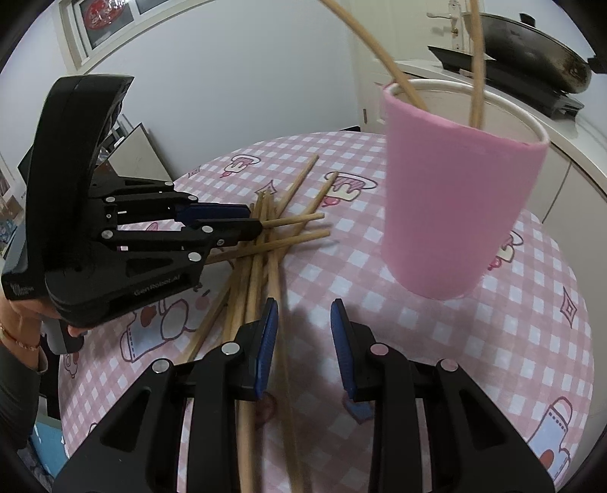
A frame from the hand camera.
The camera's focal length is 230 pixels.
What's the distance to the spot at (x=347, y=261) from the camera position?
=> 0.160m
Say how far the spot at (x=329, y=62) is from the spot at (x=347, y=261).
=> 1.545m
What depth does the camera see the spot at (x=423, y=220) at?
=> 0.092m
